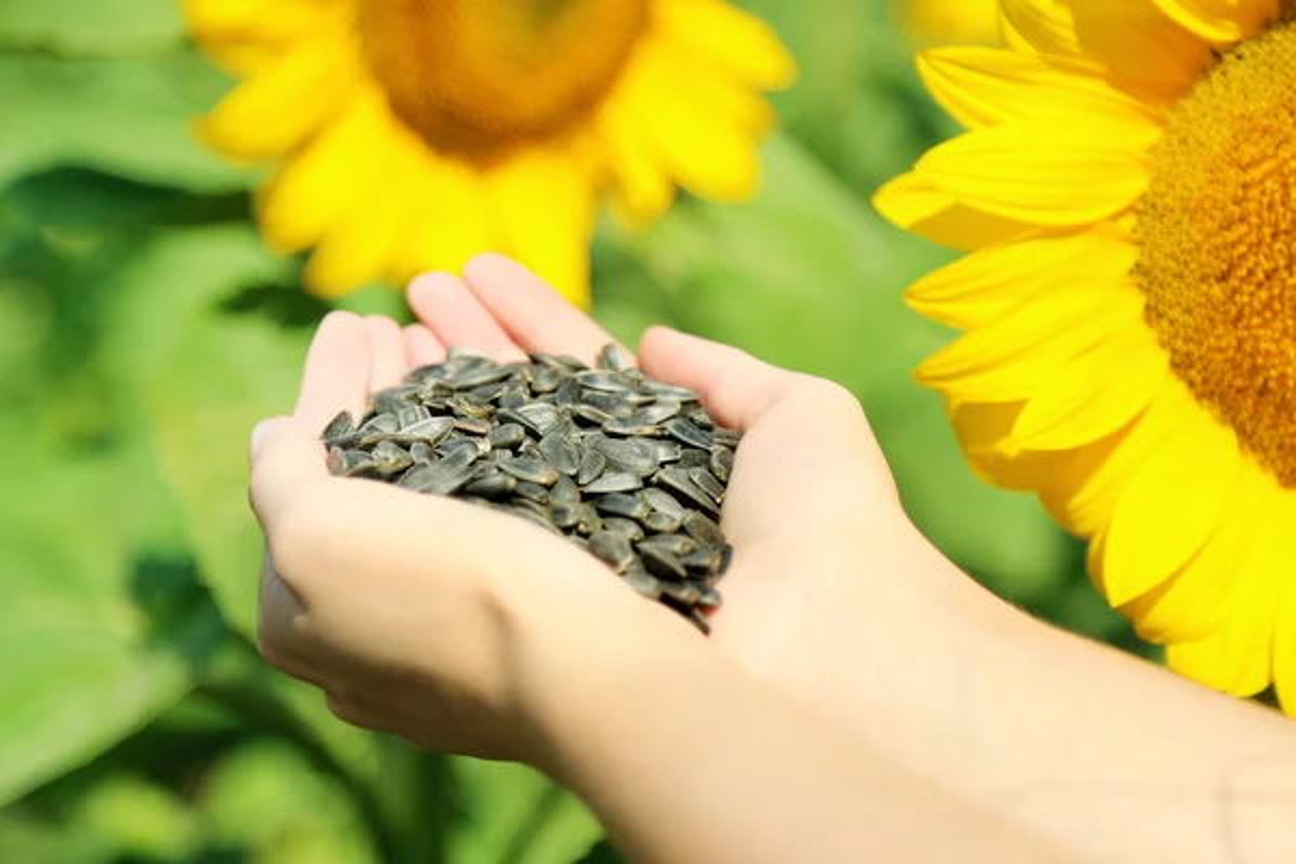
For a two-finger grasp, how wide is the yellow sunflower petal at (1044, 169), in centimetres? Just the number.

2.4

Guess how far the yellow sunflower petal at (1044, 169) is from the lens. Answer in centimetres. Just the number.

49.2

